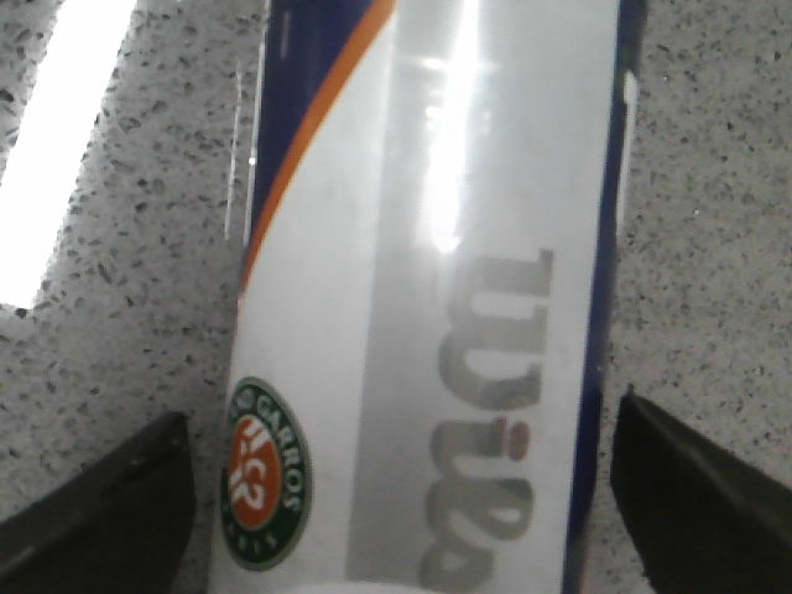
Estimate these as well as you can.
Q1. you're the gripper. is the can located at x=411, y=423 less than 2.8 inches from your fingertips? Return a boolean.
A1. true

